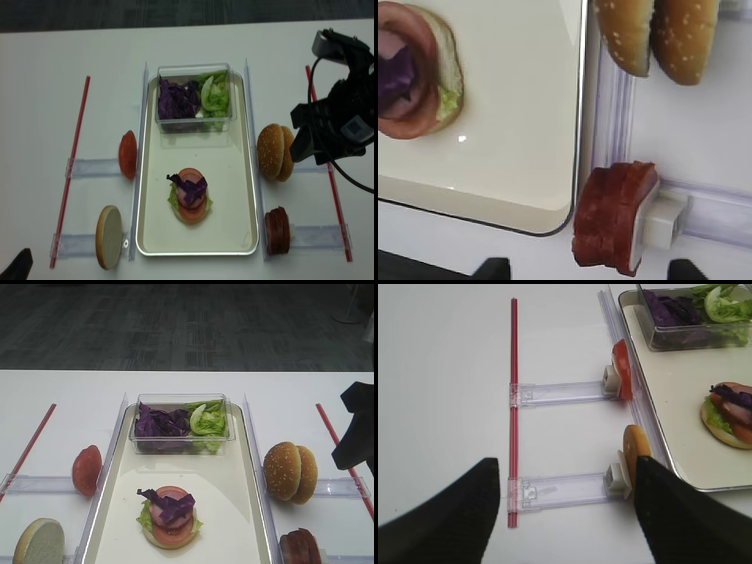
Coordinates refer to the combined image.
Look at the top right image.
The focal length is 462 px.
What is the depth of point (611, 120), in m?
0.298
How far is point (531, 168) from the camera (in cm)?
32.7
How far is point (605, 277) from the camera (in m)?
0.328
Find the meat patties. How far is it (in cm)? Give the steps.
Location: (611, 215)
Edges: (600, 265), (628, 163)
Size in the image = sqrt((628 - 600)**2 + (265 - 163)**2) = 106 px
Real size ~ 6.1 cm
Distance from the camera = focal length * real size / size in the image = 462 * 6.1 / 106 = 26.6 cm
